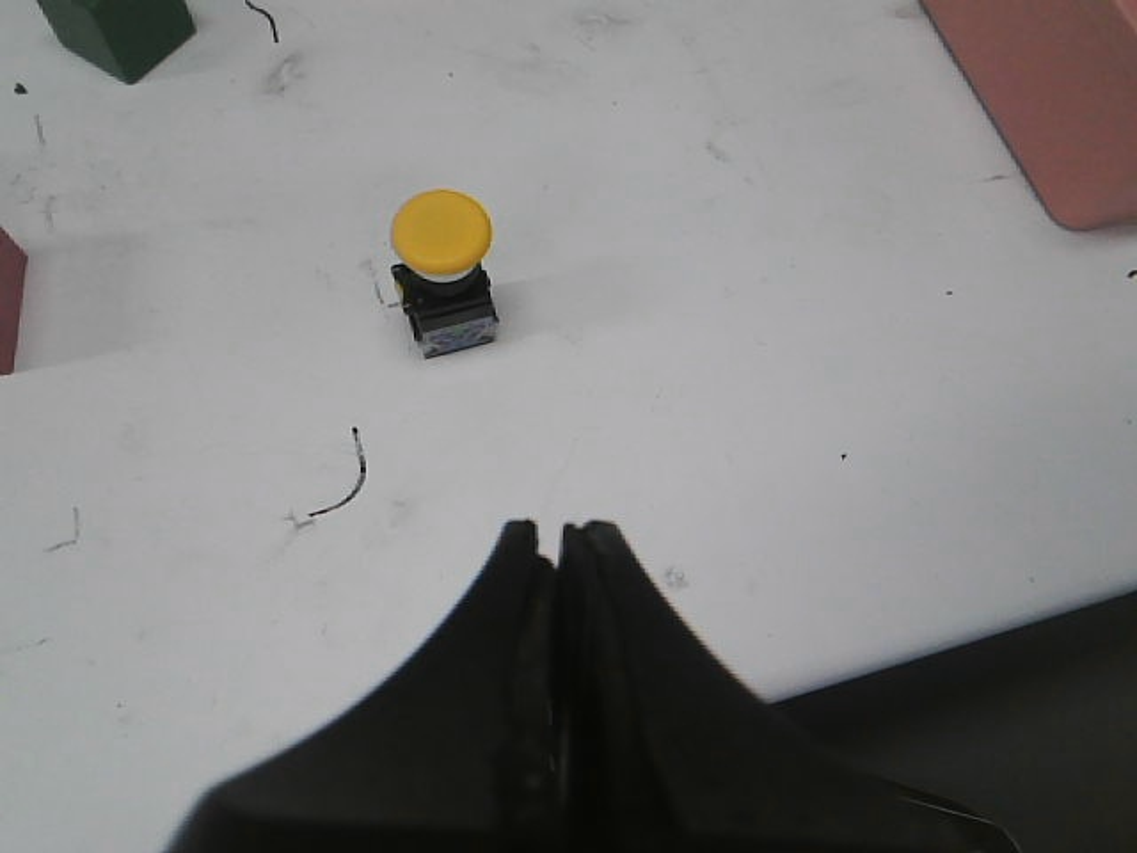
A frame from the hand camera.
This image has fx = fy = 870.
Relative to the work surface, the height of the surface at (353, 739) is 27.4 centimetres.
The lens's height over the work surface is 34.7 centimetres.
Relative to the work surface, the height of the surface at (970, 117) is 0.0 centimetres.
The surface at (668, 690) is 26.6 centimetres above the work surface.
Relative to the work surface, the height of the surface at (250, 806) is 28.4 centimetres.
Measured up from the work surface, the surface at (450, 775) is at 27.9 centimetres.
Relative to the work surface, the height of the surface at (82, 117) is 0.0 centimetres.
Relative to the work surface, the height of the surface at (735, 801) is 28.1 centimetres.
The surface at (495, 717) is 27.1 centimetres above the work surface.
